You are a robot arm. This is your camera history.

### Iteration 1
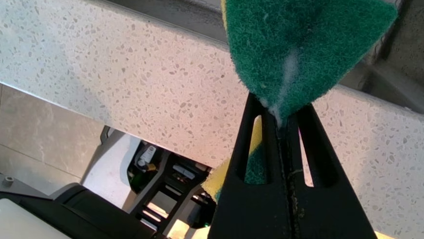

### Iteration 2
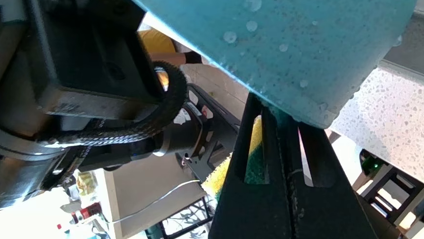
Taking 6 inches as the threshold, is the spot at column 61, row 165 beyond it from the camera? Yes
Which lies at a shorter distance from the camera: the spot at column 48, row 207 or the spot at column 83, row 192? Going with the spot at column 83, row 192.
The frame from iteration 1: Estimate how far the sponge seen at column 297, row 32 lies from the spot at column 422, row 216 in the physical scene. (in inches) Around 8.9 inches, point to point.
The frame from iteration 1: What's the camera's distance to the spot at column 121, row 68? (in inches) That's 10.7 inches.
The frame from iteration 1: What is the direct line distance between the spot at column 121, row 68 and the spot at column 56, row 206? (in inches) About 9.2 inches apart.
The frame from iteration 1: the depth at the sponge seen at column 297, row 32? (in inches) It's roughly 3.8 inches from the lens.
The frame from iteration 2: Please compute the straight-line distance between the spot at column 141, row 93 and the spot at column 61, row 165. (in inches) I'd say 4.1 inches.
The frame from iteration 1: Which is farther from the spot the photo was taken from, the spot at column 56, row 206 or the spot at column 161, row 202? Farther: the spot at column 161, row 202
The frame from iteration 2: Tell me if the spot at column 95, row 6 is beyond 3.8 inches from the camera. Yes
